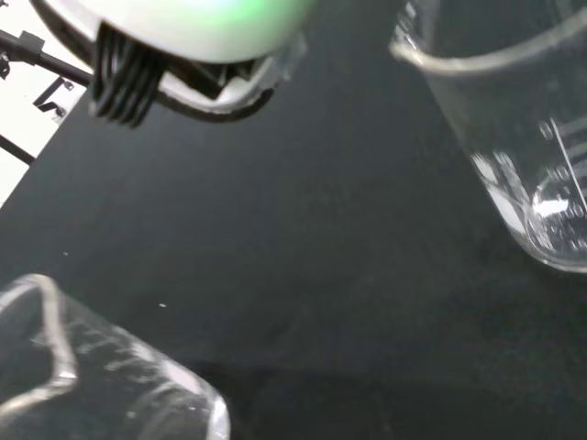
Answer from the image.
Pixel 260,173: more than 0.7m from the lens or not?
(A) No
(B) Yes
A
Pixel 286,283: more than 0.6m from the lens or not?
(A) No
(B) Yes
A
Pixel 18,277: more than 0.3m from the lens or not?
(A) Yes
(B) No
A
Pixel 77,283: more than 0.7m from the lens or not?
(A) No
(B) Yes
A
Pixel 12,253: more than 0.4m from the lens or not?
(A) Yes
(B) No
A
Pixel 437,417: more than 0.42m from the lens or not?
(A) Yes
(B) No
B
